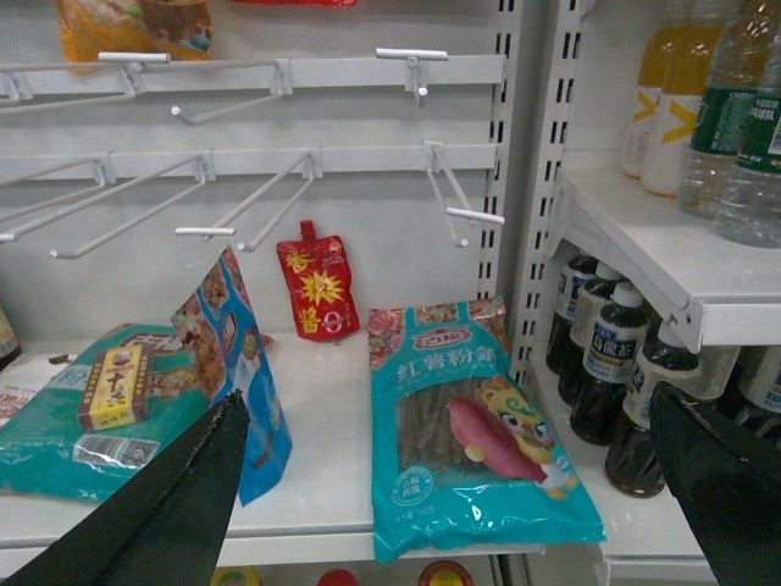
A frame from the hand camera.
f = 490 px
finger alignment to the teal snack packet near [470, 466] ... 5.8 cm to the right; 29.3 cm down
the teal snack packet near [470, 466] forward distance from tips along the gripper's axis ... 24.2 cm
